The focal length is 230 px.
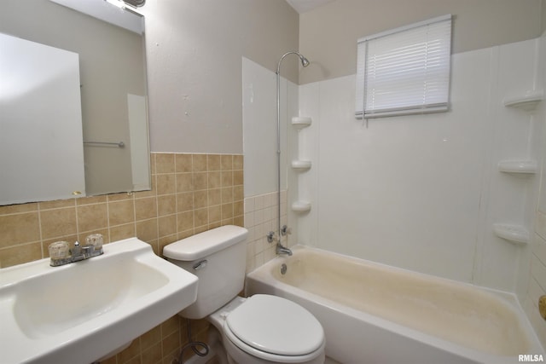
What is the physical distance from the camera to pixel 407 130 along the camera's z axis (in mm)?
1628

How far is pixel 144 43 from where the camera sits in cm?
101

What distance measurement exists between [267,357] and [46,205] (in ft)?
3.16

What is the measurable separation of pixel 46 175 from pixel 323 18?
208 cm

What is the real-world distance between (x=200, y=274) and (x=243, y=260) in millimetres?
273

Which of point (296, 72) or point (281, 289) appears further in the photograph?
point (296, 72)

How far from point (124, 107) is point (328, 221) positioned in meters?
1.64

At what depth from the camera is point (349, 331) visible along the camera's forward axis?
1212mm

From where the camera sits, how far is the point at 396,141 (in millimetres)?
1673

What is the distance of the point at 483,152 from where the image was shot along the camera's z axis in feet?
4.64

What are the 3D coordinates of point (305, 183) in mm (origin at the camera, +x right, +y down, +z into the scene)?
(296, 15, 2105)

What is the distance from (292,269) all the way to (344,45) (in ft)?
6.00

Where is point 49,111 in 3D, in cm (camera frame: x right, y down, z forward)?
(-77, -24, 81)

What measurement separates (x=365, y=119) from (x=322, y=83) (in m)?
0.48

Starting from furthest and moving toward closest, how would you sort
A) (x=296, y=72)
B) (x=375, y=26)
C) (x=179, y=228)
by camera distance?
(x=296, y=72) > (x=375, y=26) > (x=179, y=228)

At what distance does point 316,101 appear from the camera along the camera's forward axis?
1.99 metres

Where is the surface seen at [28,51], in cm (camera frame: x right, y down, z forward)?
(-80, -43, 76)

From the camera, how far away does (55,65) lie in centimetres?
82

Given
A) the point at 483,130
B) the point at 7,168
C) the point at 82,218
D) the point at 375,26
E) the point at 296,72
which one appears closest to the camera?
the point at 7,168

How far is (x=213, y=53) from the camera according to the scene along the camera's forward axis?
1.31 m

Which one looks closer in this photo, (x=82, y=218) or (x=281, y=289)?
(x=82, y=218)

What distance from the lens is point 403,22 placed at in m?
1.60

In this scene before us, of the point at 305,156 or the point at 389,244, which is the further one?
the point at 305,156
